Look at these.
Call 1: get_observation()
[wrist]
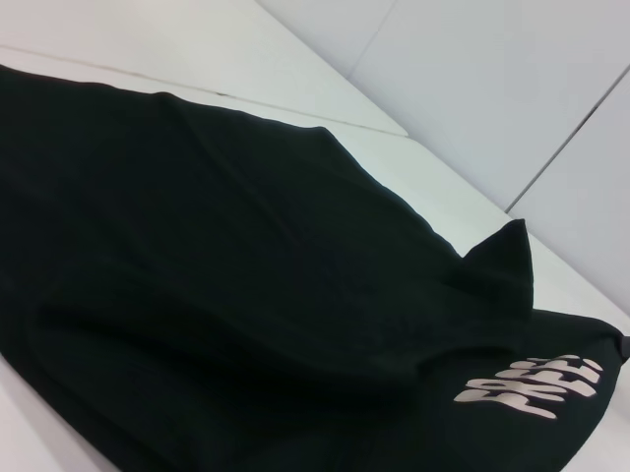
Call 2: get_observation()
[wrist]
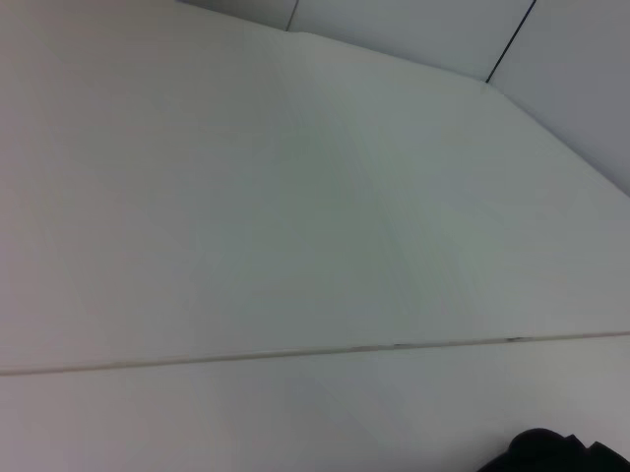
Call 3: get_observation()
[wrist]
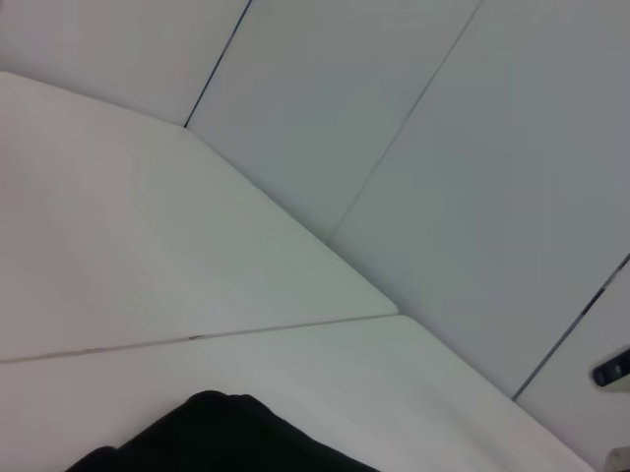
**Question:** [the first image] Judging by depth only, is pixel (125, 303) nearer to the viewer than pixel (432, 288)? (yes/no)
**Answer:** Yes

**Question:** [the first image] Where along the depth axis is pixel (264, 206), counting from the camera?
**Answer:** Looks like 43.8 centimetres.

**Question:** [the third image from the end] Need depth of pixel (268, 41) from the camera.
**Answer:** That's 95.2 centimetres.

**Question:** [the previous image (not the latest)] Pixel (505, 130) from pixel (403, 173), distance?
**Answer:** About 32.3 centimetres, straight-line.

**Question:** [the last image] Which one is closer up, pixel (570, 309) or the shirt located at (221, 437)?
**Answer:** the shirt located at (221, 437)

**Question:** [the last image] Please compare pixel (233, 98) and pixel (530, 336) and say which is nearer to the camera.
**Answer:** Pixel (530, 336) is closer.

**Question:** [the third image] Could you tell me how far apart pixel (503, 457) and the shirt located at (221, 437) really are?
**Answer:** approx 38.1 centimetres

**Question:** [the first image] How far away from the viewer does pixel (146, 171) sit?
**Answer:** 40.2 centimetres or so.

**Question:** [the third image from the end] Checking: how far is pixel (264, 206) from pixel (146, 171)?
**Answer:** approx 8.7 centimetres

